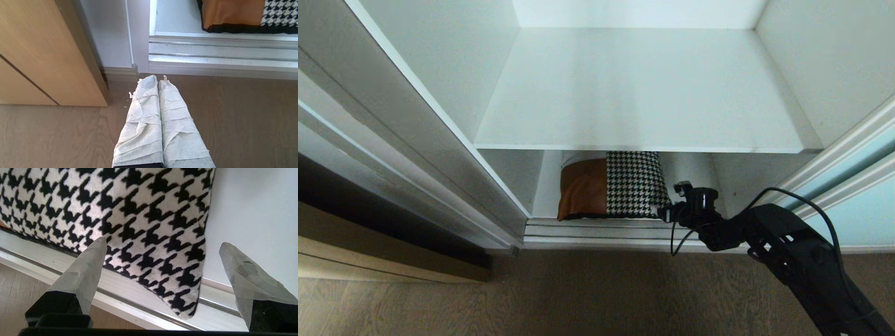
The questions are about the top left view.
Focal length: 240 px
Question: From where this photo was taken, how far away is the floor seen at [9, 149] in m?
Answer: 0.678

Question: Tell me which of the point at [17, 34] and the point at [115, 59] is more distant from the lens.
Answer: point at [115, 59]

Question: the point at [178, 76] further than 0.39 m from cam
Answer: yes

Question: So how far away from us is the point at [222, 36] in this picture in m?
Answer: 0.776

